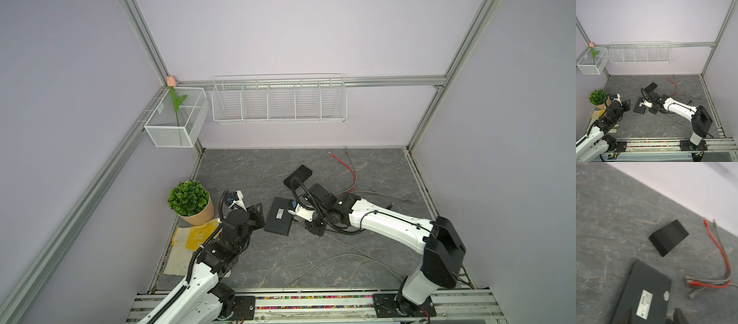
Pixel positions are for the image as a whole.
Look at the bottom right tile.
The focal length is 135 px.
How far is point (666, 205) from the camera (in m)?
0.530
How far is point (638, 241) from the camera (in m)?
0.368
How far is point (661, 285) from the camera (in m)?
0.301
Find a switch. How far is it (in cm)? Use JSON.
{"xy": [642, 288], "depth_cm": 27.5}
